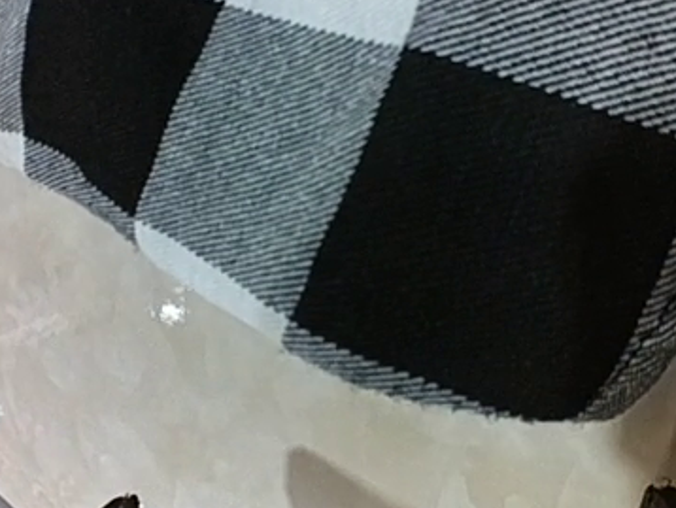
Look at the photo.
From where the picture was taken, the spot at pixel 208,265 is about 0.099 m away.
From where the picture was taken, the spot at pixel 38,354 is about 0.176 m away.
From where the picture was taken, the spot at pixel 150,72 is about 0.103 m away.
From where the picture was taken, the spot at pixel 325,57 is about 0.088 m away.
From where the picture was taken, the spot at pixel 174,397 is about 0.151 m away.
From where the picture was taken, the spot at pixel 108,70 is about 0.106 m away.
